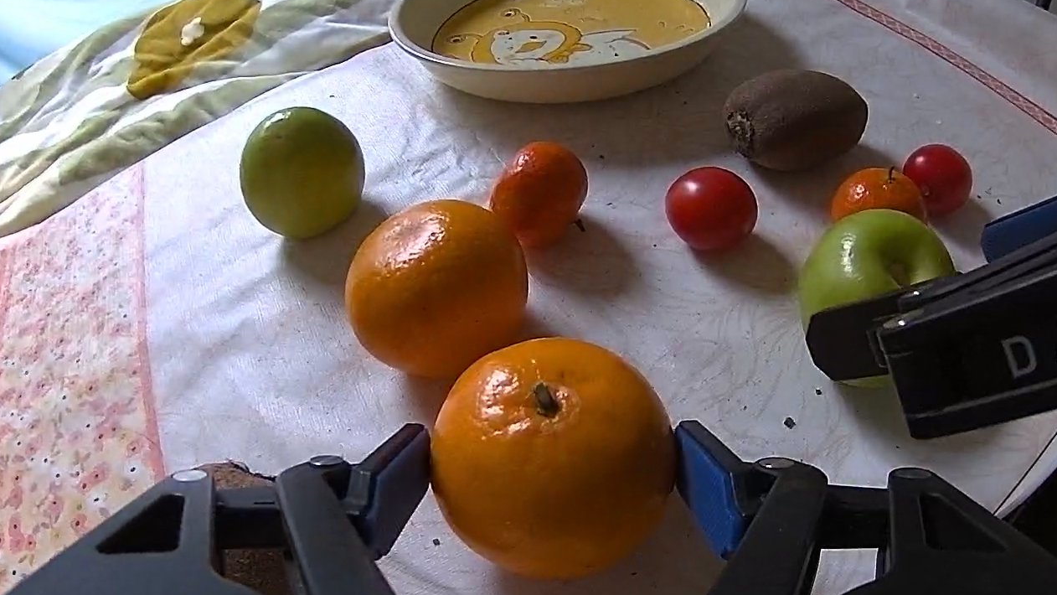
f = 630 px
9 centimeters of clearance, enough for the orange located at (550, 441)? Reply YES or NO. YES
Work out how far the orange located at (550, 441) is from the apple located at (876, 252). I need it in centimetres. approx 10.4 centimeters
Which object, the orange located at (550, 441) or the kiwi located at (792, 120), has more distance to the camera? The kiwi is further away.
